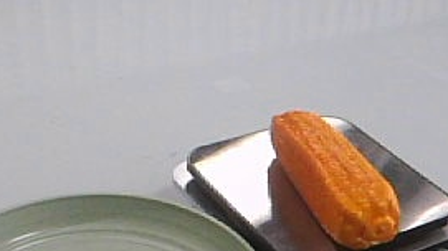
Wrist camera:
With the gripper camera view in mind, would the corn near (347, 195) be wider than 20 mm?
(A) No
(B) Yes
(B)
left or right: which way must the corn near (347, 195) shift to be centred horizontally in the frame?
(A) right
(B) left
(B)
